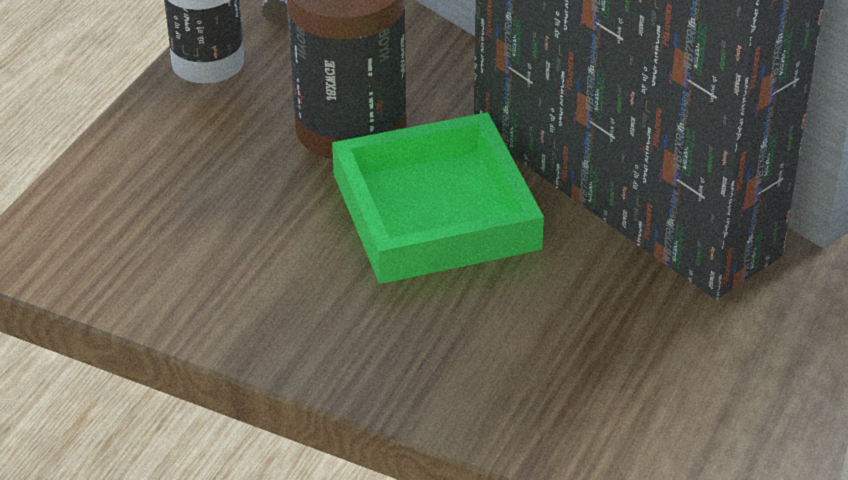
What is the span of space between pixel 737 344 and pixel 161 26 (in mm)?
1900

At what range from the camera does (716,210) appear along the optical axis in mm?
922

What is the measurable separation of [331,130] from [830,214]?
0.887ft

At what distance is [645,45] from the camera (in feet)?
2.976

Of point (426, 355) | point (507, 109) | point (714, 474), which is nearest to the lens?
point (714, 474)

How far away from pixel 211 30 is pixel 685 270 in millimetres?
307

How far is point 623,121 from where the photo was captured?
3.110 ft

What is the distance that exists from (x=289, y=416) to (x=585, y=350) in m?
0.149

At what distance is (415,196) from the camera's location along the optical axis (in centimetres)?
101.3

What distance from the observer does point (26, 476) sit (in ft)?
6.842

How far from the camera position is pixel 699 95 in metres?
0.892

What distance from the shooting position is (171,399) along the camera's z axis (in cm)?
217.1

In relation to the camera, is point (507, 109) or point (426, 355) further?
point (507, 109)

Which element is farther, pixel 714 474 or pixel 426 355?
pixel 426 355

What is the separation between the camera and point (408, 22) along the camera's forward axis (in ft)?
3.735

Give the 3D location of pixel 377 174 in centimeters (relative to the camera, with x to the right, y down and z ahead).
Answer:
(-2.5, -3.6, 102.7)

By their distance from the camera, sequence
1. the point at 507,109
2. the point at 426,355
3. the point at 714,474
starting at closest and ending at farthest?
the point at 714,474, the point at 426,355, the point at 507,109

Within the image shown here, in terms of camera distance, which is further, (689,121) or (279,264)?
(279,264)

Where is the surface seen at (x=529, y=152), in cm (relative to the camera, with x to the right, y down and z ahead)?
(5.7, -4.8, 102.6)

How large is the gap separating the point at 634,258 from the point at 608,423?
11.8cm

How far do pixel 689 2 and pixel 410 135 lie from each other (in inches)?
8.17

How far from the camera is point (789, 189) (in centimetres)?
94.6

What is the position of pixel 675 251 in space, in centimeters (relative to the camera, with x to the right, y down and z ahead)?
(12.9, 0.6, 96.3)
